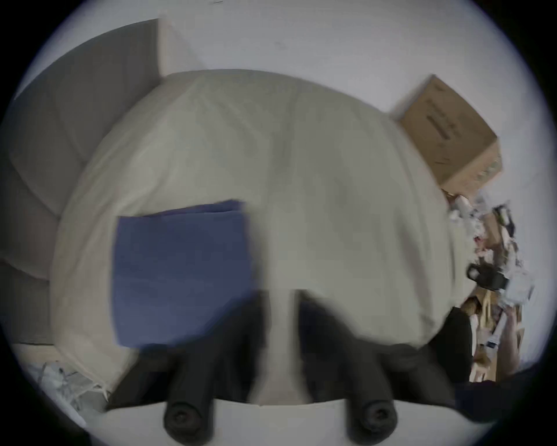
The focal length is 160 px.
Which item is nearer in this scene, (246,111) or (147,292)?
(147,292)

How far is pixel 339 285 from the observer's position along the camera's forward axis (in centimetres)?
26.6

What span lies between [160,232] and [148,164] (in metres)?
0.172

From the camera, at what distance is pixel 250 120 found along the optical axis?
1.262 ft

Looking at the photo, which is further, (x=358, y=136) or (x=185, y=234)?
(x=358, y=136)

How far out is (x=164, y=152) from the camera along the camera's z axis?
28.4 centimetres

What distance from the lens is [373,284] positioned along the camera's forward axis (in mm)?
284

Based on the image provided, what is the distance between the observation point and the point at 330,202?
334mm

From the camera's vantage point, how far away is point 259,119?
397mm

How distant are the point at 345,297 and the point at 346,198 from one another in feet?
0.702

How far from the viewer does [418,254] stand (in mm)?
363

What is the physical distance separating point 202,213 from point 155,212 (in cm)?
9.0

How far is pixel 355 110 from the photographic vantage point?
65.4 centimetres

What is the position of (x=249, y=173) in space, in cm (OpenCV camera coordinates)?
(-5.8, -9.8, 31.1)

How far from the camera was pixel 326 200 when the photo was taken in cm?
33.4

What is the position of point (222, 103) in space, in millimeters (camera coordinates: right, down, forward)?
(-172, -364, 397)

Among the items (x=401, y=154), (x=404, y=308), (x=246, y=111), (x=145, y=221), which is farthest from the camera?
(x=401, y=154)

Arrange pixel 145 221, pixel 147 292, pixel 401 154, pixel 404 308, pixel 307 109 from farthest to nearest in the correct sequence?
pixel 401 154, pixel 307 109, pixel 404 308, pixel 145 221, pixel 147 292

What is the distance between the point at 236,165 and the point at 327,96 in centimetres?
68.2

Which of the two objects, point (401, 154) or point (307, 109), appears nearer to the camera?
point (307, 109)

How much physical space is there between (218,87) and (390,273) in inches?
31.02

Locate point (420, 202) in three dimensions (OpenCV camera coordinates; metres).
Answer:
(0.549, -0.083, 0.483)

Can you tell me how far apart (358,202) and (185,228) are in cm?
36.2
